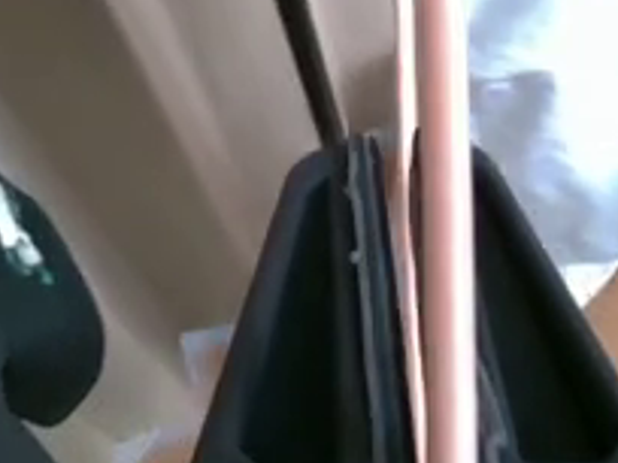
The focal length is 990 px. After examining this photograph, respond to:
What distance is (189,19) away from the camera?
1044mm

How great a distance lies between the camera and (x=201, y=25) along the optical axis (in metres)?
1.06

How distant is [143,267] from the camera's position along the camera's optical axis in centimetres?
119.2

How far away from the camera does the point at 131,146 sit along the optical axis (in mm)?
998

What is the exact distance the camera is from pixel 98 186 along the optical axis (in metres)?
1.04

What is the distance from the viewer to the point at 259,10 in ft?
3.48

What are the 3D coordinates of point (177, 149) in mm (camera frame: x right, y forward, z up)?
(-134, 1014, 85)

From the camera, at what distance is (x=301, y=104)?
121.1cm

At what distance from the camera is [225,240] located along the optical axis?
3.875 feet

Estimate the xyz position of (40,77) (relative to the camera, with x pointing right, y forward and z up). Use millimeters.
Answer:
(-240, 887, 140)

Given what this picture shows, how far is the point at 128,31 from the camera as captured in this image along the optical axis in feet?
2.82
